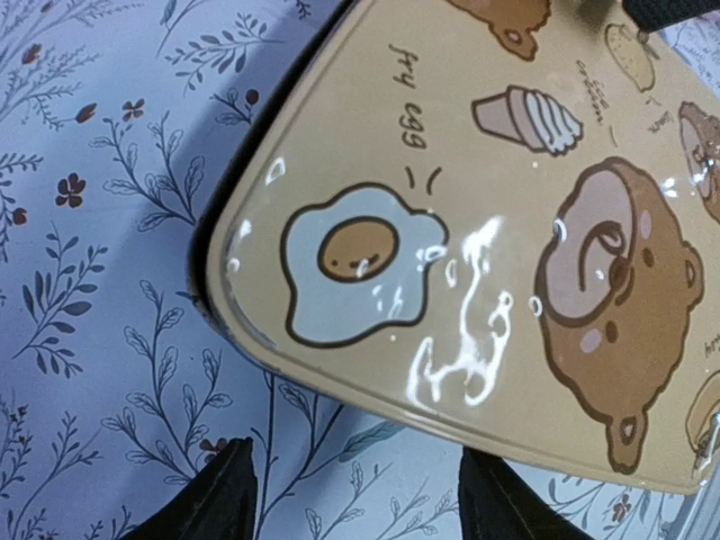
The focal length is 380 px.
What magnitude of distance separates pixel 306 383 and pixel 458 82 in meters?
0.079

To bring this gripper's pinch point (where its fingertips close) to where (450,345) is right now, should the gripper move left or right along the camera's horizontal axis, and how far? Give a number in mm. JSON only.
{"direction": "right", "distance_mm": 19}

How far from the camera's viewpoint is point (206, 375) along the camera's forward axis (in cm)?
13.0

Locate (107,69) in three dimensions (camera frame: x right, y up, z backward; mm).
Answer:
(-122, 95, -143)

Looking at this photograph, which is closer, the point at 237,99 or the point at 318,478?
the point at 318,478

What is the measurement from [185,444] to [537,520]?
122 mm

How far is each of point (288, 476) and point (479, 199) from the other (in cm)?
11.7

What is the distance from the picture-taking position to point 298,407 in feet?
0.436

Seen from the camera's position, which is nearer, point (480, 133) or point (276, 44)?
point (480, 133)

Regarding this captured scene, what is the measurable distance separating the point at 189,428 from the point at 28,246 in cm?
10.6

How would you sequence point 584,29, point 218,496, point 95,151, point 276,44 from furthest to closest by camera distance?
point 276,44
point 95,151
point 584,29
point 218,496

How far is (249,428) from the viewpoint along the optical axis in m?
0.129

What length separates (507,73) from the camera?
0.091m

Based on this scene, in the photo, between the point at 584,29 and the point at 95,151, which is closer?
the point at 584,29

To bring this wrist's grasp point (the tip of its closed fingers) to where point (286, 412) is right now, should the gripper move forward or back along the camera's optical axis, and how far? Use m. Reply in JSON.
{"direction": "forward", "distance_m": 0.038}

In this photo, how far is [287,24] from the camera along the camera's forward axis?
0.524 ft

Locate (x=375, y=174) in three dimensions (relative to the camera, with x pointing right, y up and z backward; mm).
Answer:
(4, 19, -79)

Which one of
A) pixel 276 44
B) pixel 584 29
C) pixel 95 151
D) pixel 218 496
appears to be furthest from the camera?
pixel 276 44

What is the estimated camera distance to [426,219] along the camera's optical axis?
8.0cm

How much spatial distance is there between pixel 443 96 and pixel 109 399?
154 mm

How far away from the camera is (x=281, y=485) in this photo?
0.127 m

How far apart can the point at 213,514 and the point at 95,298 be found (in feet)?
0.346

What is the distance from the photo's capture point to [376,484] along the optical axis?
13.2cm

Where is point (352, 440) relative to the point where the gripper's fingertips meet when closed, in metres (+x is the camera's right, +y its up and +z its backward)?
(-0.002, -0.014, -0.040)

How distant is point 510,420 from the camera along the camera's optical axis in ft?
0.254

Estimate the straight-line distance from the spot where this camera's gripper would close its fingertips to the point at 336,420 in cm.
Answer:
4.1

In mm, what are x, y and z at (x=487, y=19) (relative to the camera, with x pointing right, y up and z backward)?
(39, 72, -93)
